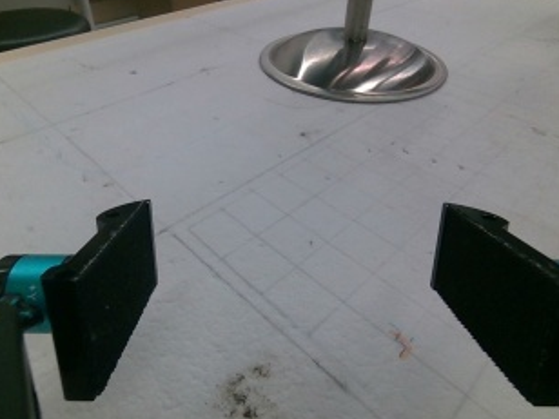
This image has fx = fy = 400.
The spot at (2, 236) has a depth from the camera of 16.5 centimetres.
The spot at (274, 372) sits 12.8 centimetres from the camera.
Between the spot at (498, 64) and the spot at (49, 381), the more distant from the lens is the spot at (498, 64).
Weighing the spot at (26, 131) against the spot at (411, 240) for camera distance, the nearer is the spot at (411, 240).
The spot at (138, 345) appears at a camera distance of 13.2 centimetres.
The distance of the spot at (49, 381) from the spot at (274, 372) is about 6.6 centimetres.
